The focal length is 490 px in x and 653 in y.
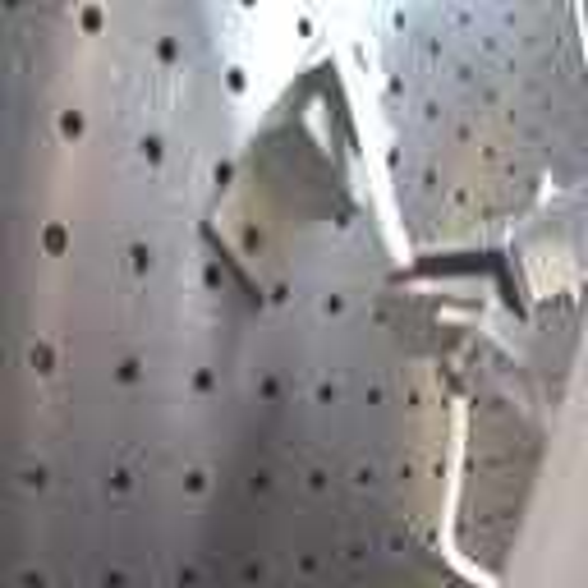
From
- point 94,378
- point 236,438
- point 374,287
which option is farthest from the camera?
point 374,287

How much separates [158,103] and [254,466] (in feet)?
0.298

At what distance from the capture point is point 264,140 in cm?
14.8

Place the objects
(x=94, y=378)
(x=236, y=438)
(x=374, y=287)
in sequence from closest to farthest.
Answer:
(x=94, y=378) → (x=236, y=438) → (x=374, y=287)

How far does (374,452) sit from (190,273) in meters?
0.093

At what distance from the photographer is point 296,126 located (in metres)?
0.134

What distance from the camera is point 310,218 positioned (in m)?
0.161

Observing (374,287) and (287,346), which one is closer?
(287,346)

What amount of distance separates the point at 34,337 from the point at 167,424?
0.043m

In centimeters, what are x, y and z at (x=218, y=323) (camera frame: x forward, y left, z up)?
(14.6, 2.4, -0.6)

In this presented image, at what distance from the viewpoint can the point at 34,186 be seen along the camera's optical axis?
113mm

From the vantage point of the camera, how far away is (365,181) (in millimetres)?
144

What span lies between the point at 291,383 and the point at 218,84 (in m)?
0.078

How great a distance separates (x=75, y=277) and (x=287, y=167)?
0.227 ft

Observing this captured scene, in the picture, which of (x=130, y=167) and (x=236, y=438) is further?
(x=236, y=438)

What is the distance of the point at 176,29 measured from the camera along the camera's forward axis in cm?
13.6

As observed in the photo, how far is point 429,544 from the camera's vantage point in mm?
210

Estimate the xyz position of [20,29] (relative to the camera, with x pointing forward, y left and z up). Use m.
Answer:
(0.108, 0.075, 0.054)

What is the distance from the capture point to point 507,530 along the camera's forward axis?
25.4 centimetres

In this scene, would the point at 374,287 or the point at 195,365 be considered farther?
the point at 374,287

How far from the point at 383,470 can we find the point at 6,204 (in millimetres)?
154

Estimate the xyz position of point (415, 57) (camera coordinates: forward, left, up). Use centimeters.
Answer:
(20.0, -5.2, 8.0)

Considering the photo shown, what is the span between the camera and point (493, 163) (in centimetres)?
23.8
